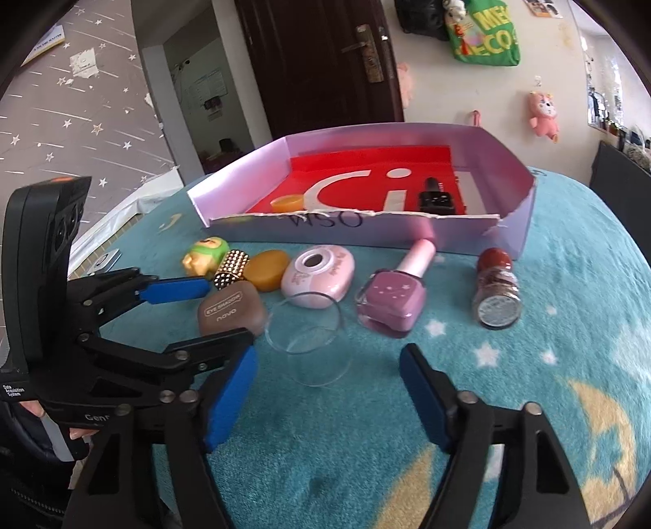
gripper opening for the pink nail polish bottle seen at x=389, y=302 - 1.3 inches
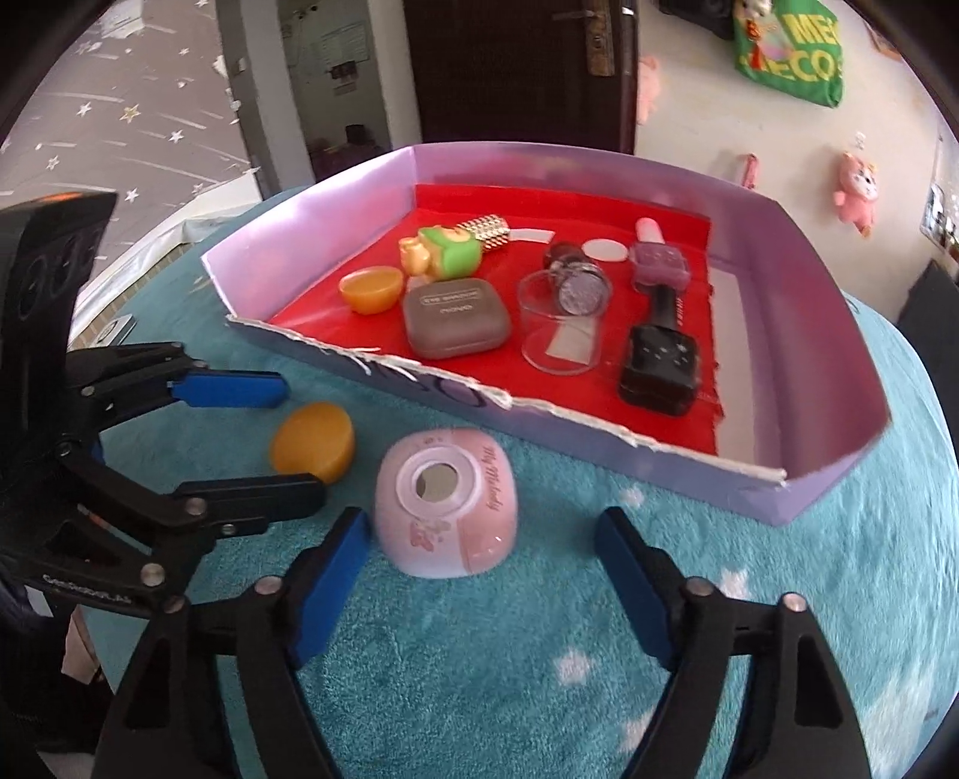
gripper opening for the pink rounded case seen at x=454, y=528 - 1.7 inches
